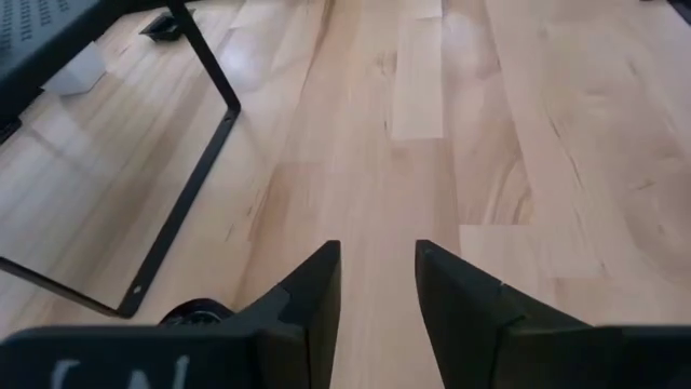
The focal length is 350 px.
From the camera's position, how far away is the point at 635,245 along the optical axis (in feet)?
0.627

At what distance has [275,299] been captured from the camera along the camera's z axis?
0.223 feet

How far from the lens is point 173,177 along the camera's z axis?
30.9cm

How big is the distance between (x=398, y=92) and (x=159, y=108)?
0.267 m

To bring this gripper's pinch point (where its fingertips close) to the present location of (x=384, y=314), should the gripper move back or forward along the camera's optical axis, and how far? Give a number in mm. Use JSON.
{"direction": "forward", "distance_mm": 87}

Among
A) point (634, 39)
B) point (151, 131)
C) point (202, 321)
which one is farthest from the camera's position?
point (151, 131)

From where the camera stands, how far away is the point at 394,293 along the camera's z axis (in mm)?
203

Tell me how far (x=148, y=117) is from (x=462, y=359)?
413 millimetres

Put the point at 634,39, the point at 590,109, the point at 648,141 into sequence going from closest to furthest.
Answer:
1. the point at 648,141
2. the point at 590,109
3. the point at 634,39

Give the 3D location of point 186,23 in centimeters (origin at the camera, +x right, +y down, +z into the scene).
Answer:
(-13.2, -14.3, 28.2)

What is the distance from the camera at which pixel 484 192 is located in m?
0.232

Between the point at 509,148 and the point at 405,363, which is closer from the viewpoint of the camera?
the point at 405,363

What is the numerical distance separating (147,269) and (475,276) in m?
0.248

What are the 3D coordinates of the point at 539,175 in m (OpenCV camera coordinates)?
(0.127, -0.015, 0.232)

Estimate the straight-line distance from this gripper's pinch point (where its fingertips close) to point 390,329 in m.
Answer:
0.098

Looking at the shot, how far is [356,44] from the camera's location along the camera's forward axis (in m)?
0.382

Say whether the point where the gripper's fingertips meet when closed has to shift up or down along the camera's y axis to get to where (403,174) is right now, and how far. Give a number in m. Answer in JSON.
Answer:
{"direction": "up", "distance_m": 0.037}

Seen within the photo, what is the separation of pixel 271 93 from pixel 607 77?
0.297 m

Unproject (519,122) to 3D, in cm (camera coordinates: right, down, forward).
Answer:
(13.0, -5.8, 26.4)

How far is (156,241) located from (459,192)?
22.7 cm

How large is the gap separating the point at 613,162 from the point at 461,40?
0.190 m

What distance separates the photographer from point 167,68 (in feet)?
1.457

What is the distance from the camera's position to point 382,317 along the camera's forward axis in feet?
0.644

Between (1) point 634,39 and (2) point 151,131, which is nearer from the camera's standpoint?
(1) point 634,39

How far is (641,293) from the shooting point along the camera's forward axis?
0.176 m

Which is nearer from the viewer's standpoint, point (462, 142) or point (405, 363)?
point (405, 363)

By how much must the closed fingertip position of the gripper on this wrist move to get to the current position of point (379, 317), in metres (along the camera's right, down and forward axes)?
(0.008, 0.048, 0.087)
